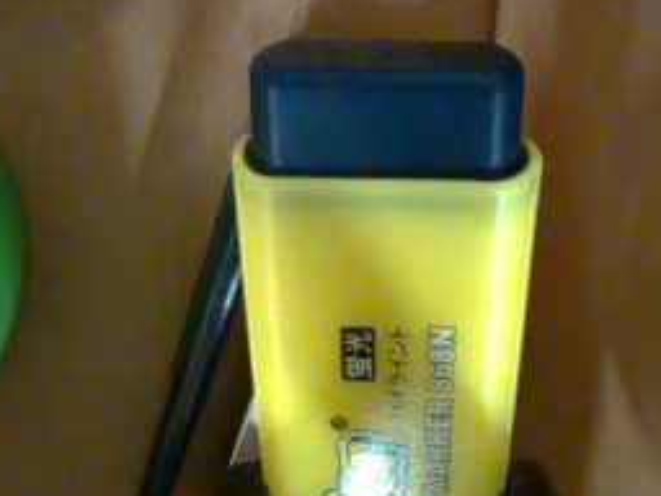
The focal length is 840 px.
depth from camera for pixel (267,195)
Report lengths in cm. Number only. 7.3
what is distance of pixel (344,383) to the camera
Report lengths in cm. Number only. 7.9
Estimate the distance between the camera and pixel (455,58). Report lengths in cm. Number only. 7.0
Figure out whether pixel (383,236) or pixel (334,14) is nearer the camera. pixel (383,236)
Pixel (386,419): less than 10 cm from camera? yes
Could you check if pixel (274,440) is closer to the camera than 6 cm? no
Find the real distance, not the image one, between pixel (267,195) and pixel (455,58). Report lengths in cm. Number only. 2.0
